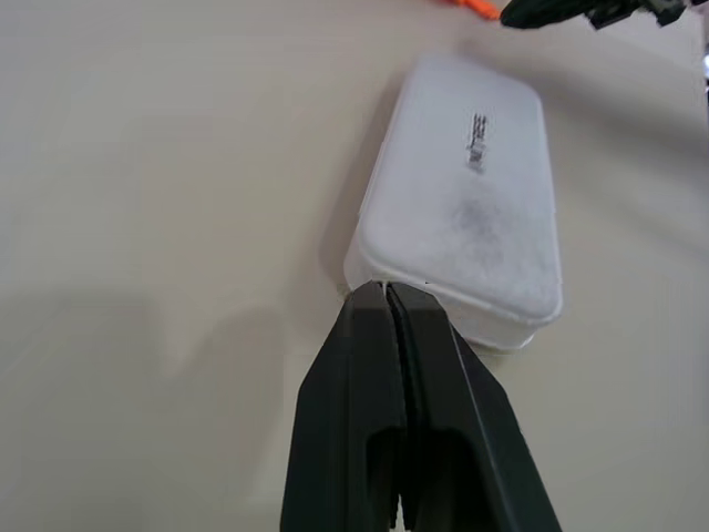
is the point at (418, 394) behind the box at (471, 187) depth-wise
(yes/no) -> No.
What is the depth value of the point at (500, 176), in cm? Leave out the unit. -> 17.6
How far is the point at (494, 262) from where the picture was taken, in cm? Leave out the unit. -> 14.7
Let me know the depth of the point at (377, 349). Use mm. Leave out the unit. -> 67
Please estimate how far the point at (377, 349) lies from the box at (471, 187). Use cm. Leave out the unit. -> 11.7
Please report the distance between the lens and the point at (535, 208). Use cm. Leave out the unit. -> 17.0
